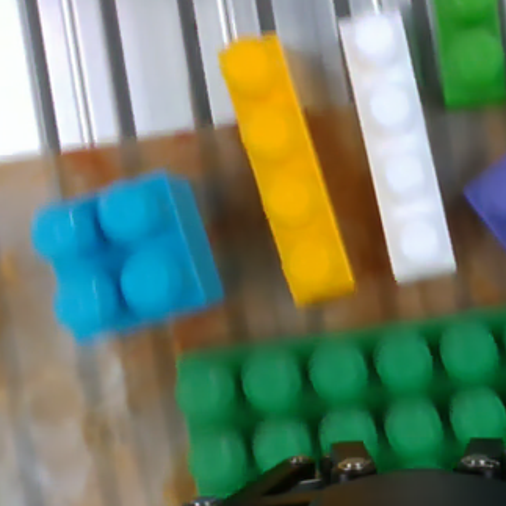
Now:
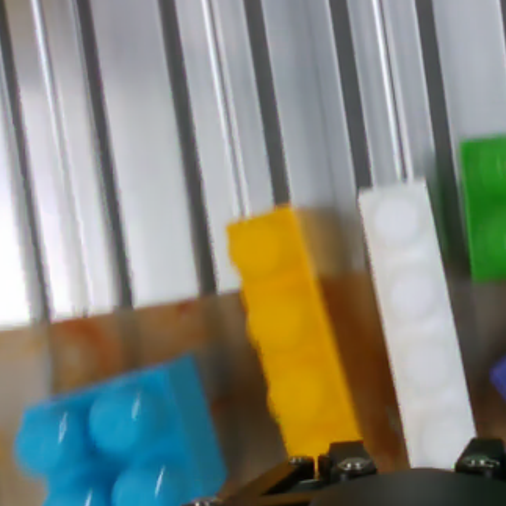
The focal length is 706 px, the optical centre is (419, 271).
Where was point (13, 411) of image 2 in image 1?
[24, 235]
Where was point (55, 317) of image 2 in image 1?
[64, 149]
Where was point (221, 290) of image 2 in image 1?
[216, 124]
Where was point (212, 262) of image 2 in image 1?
[207, 100]
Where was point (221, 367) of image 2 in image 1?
[217, 194]
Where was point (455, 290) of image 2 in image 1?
[430, 119]
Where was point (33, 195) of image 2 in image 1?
[43, 37]
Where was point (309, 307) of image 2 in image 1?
[297, 125]
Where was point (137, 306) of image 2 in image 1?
[139, 138]
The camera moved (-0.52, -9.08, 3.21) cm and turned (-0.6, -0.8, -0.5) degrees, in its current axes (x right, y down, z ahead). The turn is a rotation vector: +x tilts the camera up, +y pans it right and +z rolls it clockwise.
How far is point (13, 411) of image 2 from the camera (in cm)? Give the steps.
In image 1: (24, 235)
Lens distortion: small
Corrected for the turn = (24, 235) rotated by (0.6, 0.8, 0.5) degrees = (37, 225)
Disparity in y = 225 - 411 = -186 px
Pixels from centre = 225 - 271 = -46 px
Depth = (focal length · move down - pixels from centre · move ahead) / disparity = (706 · (-9.08) - (-46) · 3.21) / (-186) = (-6410.48 - (-147.66)) / (-186) = -6262.82 / (-186) = 33.7 cm
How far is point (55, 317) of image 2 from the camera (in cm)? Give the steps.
In image 1: (64, 149)
Lens distortion: small
Corrected for the turn = (64, 149) rotated by (0.6, 0.8, 0.5) degrees = (77, 139)
Disparity in y = 139 - 317 = -178 px
Pixels from centre = 139 - 271 = -132 px
Depth = (focal length · move down - pixels from centre · move ahead) / disparity = (706 · (-9.08) - (-132) · 3.21) / (-178) = (-6410.48 - (-423.72)) / (-178) = -5986.76 / (-178) = 33.6 cm
